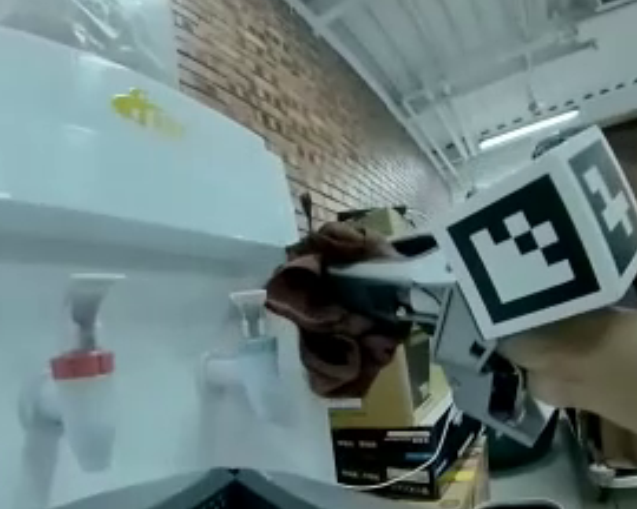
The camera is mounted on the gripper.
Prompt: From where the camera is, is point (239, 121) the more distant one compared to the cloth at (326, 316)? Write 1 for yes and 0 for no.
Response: 1

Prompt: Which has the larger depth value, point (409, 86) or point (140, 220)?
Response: That's point (409, 86).

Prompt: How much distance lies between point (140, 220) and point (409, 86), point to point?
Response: About 3.854 metres.

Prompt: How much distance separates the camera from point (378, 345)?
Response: About 0.255 metres.

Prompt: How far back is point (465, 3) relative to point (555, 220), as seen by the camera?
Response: 2.471 metres more distance.

